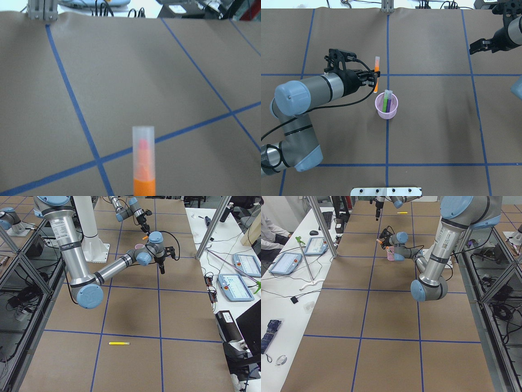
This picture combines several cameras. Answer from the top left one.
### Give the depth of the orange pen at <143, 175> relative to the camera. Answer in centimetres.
15.1 cm

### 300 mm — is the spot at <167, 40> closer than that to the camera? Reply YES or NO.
NO

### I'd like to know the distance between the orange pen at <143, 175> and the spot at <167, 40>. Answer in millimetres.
584 mm

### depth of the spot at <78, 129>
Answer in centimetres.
38.5 cm

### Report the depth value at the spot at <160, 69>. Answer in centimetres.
57.6 cm

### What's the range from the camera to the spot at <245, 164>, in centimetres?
47.6 cm

